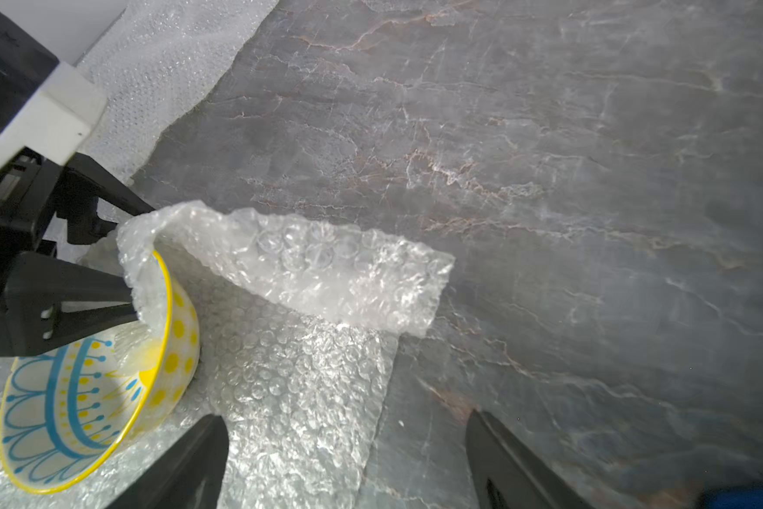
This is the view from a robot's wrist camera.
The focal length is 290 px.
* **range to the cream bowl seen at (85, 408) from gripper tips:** 19 cm
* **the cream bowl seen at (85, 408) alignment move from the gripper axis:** Left: 16 cm, down: 7 cm
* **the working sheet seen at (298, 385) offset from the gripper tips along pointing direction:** 6 cm
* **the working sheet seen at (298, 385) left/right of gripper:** Left
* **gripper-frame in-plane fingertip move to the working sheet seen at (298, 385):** Left: 3 cm, down: 5 cm
